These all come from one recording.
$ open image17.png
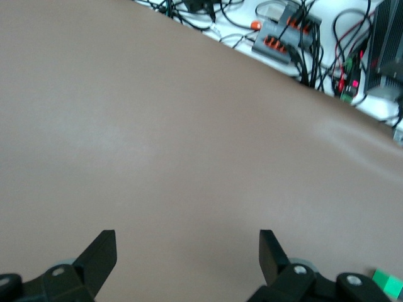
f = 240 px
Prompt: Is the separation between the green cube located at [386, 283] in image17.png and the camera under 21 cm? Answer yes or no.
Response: no

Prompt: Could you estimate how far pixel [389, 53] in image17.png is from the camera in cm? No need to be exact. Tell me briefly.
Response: Approximately 54 cm.

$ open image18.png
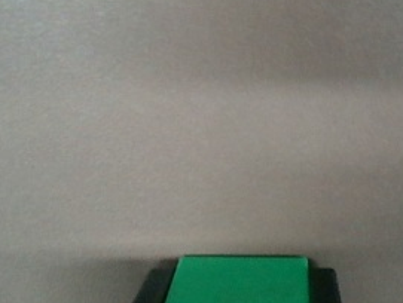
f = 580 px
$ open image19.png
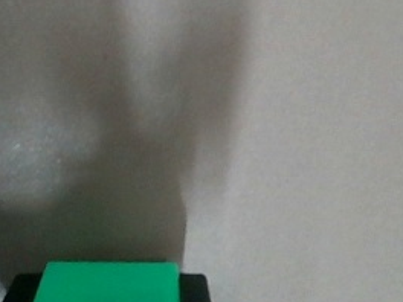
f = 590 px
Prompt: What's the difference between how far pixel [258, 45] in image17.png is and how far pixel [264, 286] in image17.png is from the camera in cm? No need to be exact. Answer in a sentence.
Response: My estimate is 49 cm.

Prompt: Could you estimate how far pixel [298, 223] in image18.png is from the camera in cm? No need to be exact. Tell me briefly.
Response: Close to 15 cm.

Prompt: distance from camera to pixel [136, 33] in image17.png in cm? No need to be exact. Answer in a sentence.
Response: It's 55 cm away.

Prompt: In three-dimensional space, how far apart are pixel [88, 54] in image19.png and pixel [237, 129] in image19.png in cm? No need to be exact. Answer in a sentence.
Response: The distance is about 4 cm.

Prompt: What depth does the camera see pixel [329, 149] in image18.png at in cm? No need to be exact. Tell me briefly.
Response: 15 cm from the camera.

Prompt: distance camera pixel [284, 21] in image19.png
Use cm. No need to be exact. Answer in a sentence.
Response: That's 15 cm.

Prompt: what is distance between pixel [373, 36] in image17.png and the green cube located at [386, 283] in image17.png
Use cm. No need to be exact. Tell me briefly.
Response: Close to 58 cm.

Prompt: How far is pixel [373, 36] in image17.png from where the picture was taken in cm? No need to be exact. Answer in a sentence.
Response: It's about 61 cm away.

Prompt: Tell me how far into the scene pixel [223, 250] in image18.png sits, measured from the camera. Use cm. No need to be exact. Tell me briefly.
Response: Close to 16 cm.

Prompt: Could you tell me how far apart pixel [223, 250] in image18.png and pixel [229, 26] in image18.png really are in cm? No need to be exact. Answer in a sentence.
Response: It's about 6 cm.

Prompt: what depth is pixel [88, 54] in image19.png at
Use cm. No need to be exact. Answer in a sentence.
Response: I'd estimate 14 cm.

